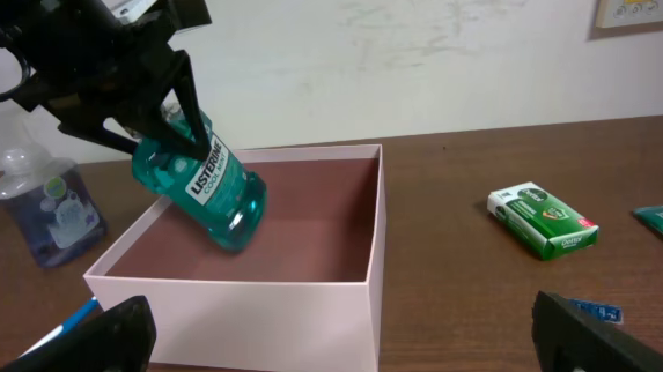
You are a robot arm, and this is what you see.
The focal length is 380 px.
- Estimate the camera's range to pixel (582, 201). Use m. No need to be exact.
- That's 0.41m.
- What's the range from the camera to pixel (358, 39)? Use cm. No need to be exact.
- 55cm from the camera.
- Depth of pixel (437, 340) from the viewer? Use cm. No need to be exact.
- Approximately 28cm.
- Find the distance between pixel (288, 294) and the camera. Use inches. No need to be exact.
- Roughly 9in from the viewpoint.
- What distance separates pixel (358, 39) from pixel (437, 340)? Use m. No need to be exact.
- I'd say 0.43m.
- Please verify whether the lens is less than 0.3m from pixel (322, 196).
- No
